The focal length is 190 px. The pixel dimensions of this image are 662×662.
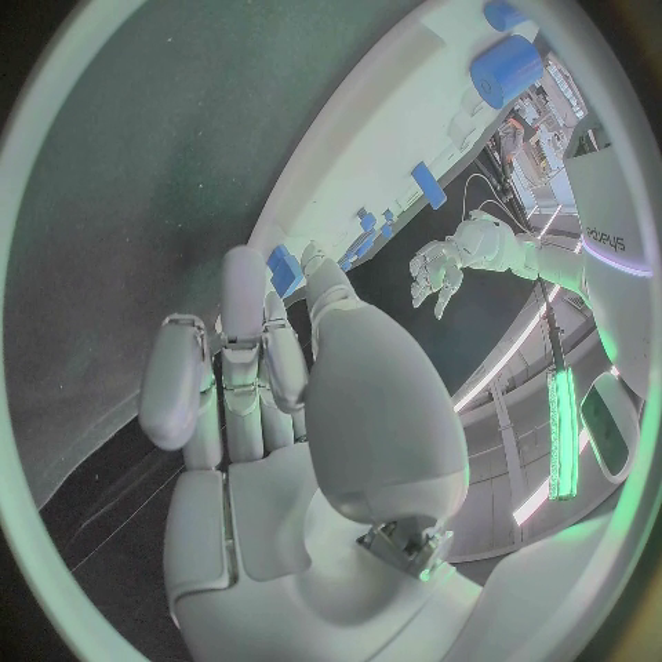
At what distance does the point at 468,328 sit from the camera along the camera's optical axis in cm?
119.1

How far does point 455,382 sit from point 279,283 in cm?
167.6

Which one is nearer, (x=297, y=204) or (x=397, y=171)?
(x=297, y=204)

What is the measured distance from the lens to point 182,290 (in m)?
0.08

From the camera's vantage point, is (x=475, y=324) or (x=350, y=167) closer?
(x=350, y=167)

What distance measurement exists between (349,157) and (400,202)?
239mm

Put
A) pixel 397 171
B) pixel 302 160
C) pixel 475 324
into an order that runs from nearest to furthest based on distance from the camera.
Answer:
1. pixel 302 160
2. pixel 397 171
3. pixel 475 324

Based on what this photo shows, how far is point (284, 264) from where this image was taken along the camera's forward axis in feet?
0.40

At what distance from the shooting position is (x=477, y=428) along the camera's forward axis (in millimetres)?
2119

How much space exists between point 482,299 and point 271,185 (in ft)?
5.32

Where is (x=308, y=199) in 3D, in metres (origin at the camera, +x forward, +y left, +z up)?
(0.080, 0.008, 0.050)

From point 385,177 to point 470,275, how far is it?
144.5 cm

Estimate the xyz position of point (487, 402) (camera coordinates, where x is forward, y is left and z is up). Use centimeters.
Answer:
(216.9, -256.0, -90.3)

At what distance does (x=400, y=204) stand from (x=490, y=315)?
1458mm

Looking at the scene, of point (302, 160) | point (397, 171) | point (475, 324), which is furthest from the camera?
point (475, 324)

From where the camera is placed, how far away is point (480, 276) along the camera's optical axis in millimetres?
1079

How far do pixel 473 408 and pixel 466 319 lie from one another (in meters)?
2.02

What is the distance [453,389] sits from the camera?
131.7cm

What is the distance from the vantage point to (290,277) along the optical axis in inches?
4.78

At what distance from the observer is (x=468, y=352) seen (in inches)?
48.24

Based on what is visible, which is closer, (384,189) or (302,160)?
(302,160)

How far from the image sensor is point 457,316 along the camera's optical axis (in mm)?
1195

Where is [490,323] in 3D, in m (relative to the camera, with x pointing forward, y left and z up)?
(1.134, -1.323, 0.044)
